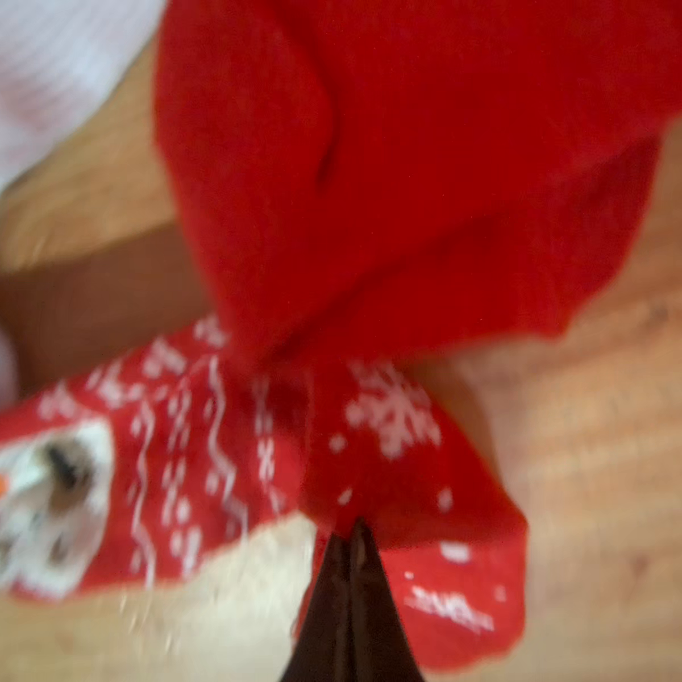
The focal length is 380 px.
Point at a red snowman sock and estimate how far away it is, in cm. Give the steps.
Position in the image: (183, 473)
Edge pixels: (167, 581), (213, 316)
Size in pixels = √((213 − 167)² + (581 − 316)²) = 269 px
Actual size ≈ 8.7 cm
Depth = focal length × actual size ÷ size in pixels = 380 × 8.7 ÷ 269 = 12.3 cm
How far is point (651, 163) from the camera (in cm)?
9.1
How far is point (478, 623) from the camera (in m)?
0.117
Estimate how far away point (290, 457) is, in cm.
11.1
